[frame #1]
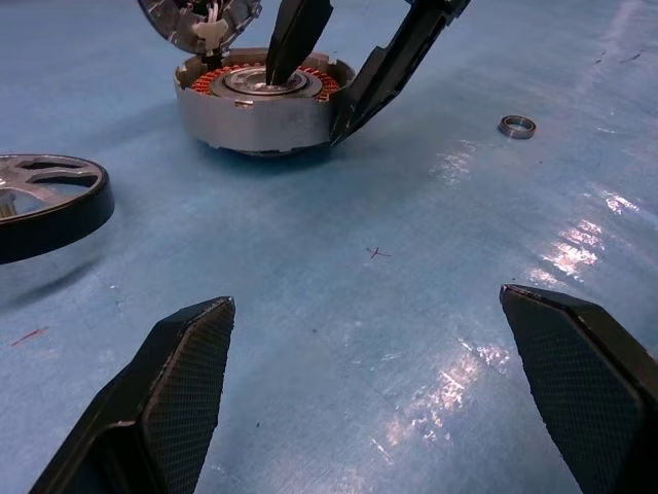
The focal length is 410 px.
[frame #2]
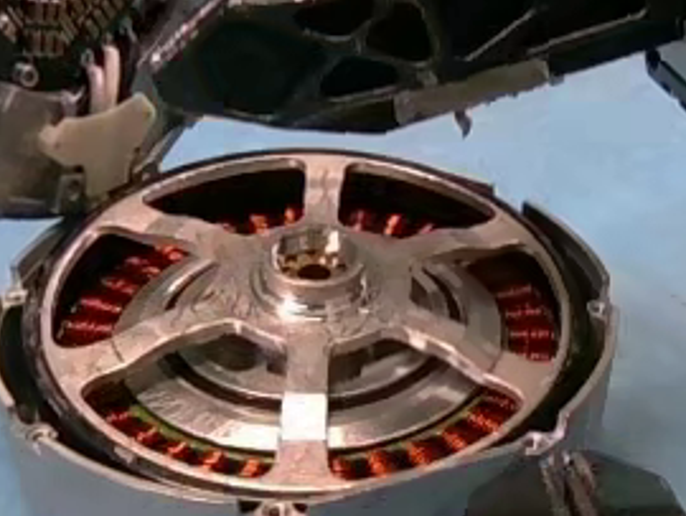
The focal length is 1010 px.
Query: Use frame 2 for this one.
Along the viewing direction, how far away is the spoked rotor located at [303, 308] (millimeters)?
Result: 153 mm, roughly.
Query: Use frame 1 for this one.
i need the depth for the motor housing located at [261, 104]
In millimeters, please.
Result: 192 mm from the camera.
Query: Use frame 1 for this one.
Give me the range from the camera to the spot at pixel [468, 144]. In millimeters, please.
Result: It's roughly 245 mm from the lens.
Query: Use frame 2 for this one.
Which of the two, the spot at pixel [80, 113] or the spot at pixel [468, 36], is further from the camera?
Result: My answer is the spot at pixel [80, 113].
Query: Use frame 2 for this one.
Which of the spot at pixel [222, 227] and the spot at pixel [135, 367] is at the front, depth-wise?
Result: Should be the spot at pixel [135, 367].
